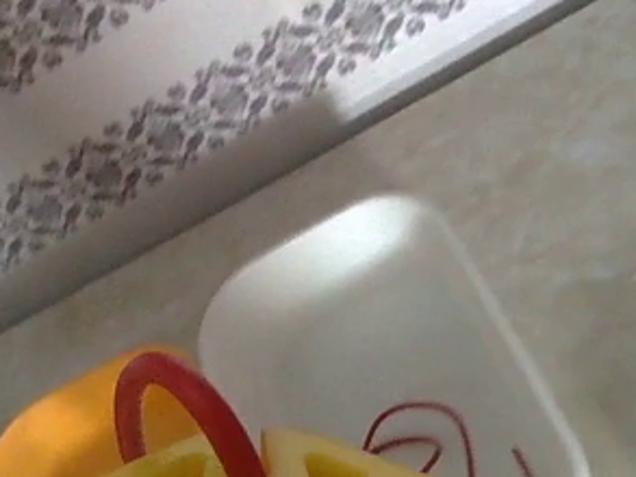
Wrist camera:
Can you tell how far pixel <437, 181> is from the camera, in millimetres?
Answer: approx. 599 millimetres
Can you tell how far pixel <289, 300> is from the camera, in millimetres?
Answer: approx. 551 millimetres
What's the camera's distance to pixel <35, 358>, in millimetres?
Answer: approx. 685 millimetres
